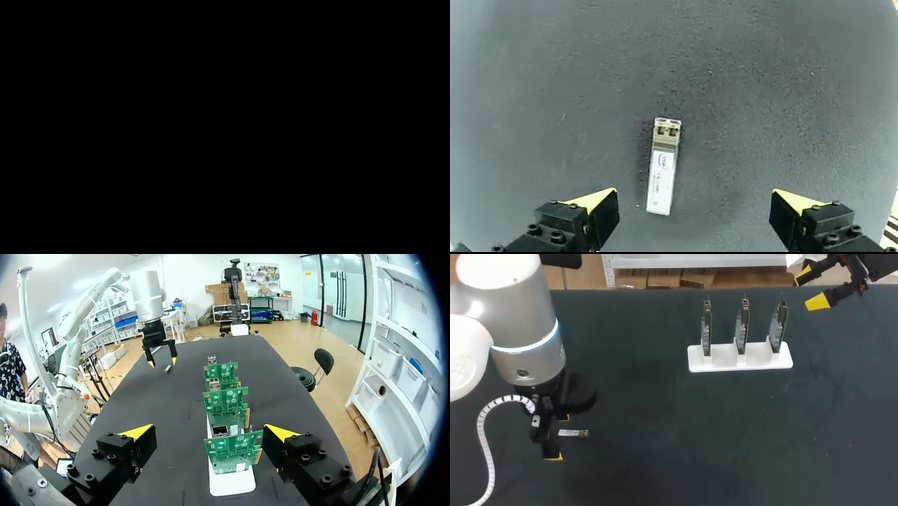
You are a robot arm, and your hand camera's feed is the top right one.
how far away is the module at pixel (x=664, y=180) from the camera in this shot That's 11.3 cm.
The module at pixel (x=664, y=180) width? I'd say 1.4 cm.
